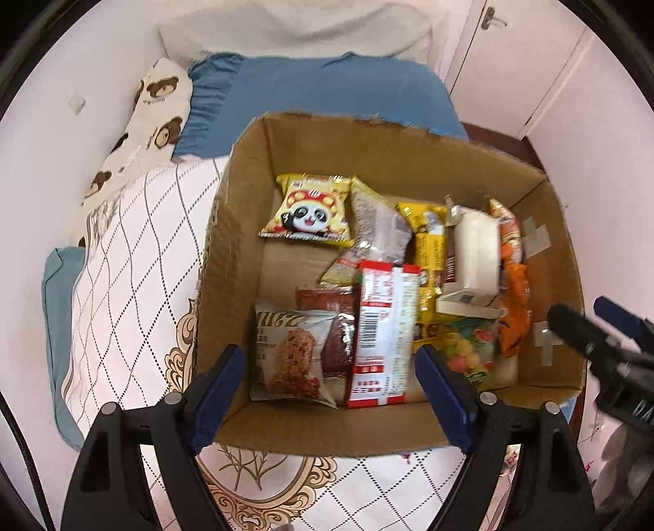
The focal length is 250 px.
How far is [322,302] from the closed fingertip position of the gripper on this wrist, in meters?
0.084

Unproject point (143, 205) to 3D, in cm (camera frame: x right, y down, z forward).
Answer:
(-24.8, -9.7, 25.9)

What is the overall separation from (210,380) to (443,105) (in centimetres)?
117.8

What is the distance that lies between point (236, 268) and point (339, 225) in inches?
3.80

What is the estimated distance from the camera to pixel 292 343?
7.01 inches

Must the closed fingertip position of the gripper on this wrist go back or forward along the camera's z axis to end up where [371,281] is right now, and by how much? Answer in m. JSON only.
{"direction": "forward", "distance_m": 0.071}

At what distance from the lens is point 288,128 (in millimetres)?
186

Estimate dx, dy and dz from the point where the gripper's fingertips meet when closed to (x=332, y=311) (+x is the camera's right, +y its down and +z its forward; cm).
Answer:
(0.3, -0.6, 8.1)

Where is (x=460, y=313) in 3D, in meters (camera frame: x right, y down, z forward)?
(0.116, 0.031, 0.198)

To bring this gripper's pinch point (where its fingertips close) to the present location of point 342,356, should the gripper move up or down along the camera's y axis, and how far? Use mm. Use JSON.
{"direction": "down", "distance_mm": 32}

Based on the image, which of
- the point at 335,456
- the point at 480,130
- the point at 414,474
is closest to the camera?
the point at 335,456

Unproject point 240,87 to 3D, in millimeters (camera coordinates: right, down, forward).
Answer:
(-383, -827, 809)

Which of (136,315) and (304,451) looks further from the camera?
(136,315)

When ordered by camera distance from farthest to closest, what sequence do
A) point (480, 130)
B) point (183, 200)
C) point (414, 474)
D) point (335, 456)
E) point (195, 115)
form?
point (480, 130)
point (195, 115)
point (183, 200)
point (414, 474)
point (335, 456)

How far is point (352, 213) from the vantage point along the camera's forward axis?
0.235 m

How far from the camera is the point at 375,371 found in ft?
0.659

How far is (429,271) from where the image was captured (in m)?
0.218

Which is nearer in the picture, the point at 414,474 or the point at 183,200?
the point at 414,474

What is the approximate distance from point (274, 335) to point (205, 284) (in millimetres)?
72

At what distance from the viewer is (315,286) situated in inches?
8.70

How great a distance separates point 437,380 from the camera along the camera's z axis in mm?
86

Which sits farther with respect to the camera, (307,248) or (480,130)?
(480,130)

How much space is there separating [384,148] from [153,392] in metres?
0.365

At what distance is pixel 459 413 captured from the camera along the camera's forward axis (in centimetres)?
6.6

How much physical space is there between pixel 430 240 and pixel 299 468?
27.2cm

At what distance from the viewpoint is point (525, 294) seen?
199 millimetres

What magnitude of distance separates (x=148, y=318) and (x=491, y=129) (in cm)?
220.3
